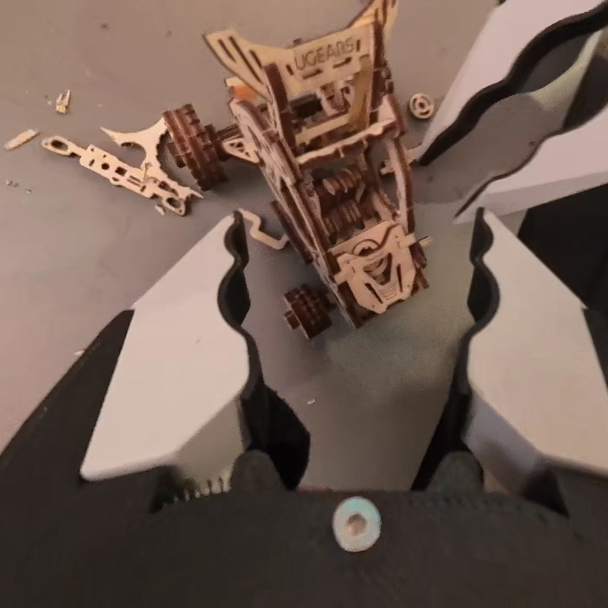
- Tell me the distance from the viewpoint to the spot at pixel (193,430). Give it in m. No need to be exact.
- 0.07 metres, roughly.
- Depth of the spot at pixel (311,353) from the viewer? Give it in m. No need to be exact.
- Approximately 0.18 metres.
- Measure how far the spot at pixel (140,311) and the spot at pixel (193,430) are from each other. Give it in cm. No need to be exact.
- About 4 centimetres, straight-line.
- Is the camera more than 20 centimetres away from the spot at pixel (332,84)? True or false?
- false
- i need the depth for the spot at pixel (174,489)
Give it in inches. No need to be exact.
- About 3 inches from the camera.
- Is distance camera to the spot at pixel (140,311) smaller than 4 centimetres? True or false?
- false
